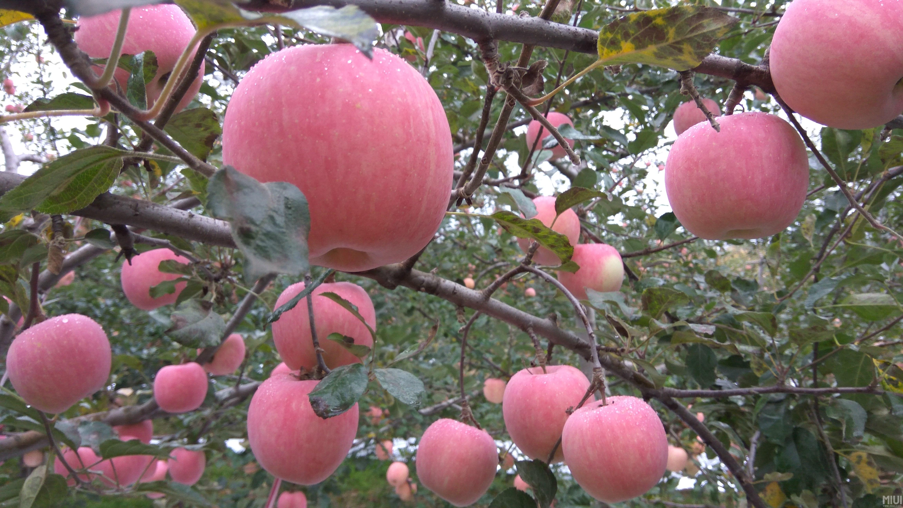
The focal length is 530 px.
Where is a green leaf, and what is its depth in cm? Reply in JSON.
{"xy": [665, 36], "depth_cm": 22.9}
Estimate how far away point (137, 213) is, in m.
0.314
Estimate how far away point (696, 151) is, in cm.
30.6
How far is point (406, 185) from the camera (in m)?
0.208
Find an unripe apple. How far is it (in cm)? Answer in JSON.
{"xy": [347, 147], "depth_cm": 19.7}
